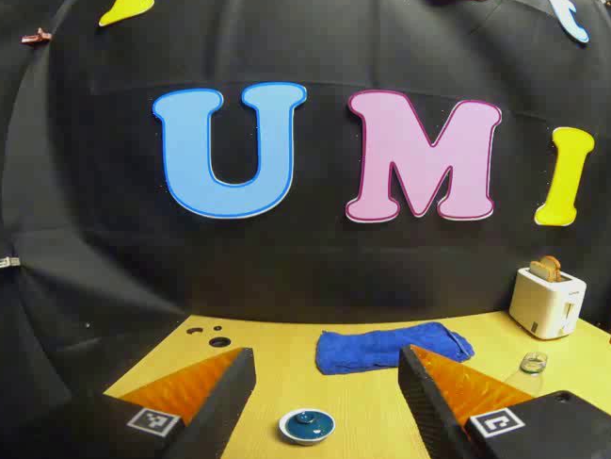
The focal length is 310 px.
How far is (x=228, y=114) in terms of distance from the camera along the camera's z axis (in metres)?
0.569

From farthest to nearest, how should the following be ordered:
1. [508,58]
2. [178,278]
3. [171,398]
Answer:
1. [178,278]
2. [508,58]
3. [171,398]

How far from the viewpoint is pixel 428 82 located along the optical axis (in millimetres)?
526

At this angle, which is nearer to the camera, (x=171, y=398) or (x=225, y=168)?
(x=171, y=398)

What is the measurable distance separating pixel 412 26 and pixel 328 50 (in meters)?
0.208

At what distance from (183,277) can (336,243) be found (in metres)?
0.408

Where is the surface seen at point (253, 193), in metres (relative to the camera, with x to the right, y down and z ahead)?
(-0.110, -0.085, 0.626)

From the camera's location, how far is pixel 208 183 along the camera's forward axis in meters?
0.618

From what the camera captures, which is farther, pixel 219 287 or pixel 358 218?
pixel 219 287

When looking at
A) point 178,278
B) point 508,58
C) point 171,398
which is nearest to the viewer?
point 171,398

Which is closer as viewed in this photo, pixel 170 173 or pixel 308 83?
pixel 308 83

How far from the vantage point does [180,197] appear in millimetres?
627

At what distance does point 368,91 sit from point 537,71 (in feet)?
1.472

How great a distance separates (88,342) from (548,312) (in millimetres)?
1220

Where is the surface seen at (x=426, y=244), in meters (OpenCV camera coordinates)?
(0.280, 0.042, 0.658)

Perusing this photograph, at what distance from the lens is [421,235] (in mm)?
650

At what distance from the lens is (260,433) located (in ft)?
1.261

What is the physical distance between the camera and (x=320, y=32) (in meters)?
0.507

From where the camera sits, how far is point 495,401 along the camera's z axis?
0.077 meters

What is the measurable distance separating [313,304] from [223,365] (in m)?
0.628

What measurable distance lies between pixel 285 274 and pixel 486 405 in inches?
25.32

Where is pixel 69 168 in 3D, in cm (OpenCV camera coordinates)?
(-63.6, -17.2, 60.8)

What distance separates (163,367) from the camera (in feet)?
1.833
